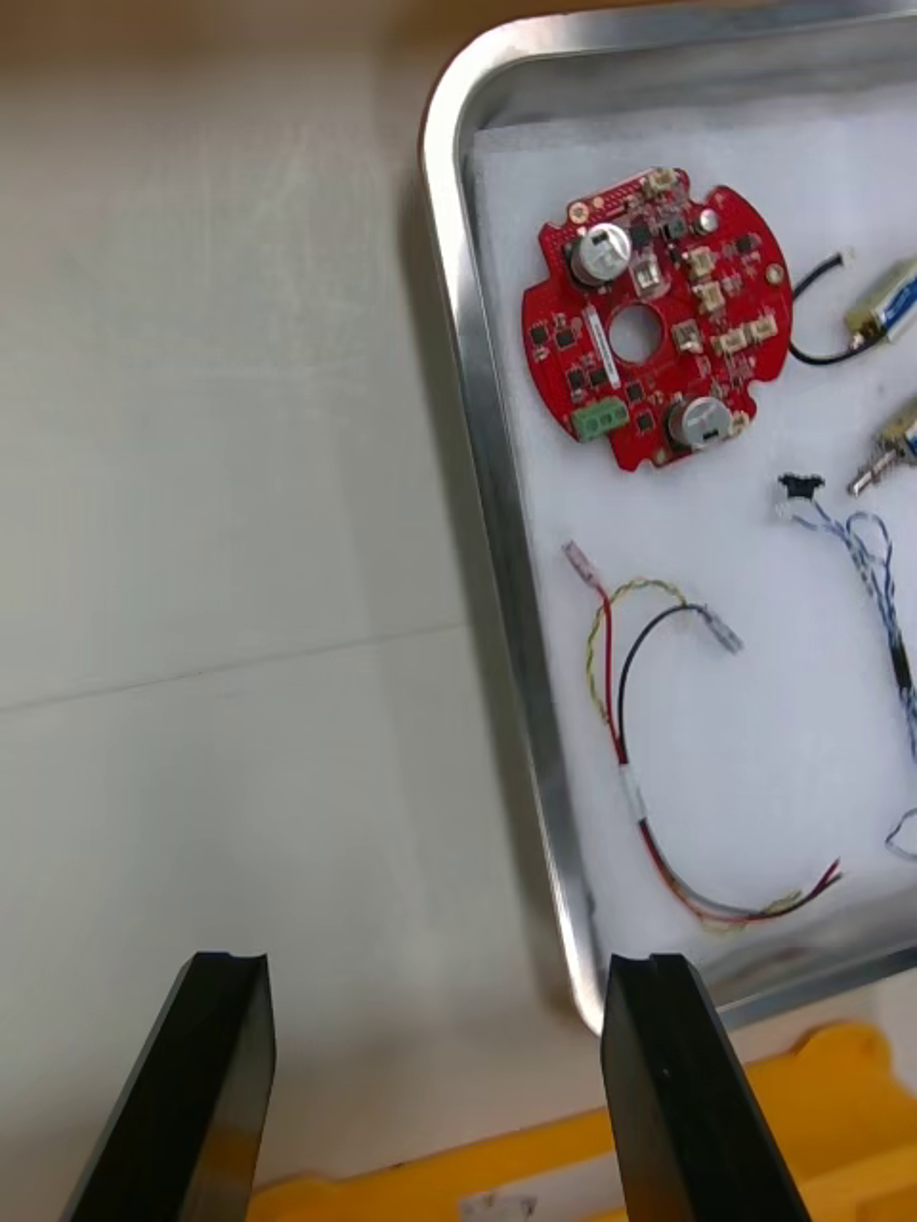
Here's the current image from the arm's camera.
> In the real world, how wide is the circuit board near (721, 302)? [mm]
About 96mm
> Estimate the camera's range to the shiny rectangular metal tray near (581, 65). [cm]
About 22.9cm
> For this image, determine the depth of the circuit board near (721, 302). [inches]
About 10.1in
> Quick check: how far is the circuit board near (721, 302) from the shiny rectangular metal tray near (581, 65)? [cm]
About 8.6cm
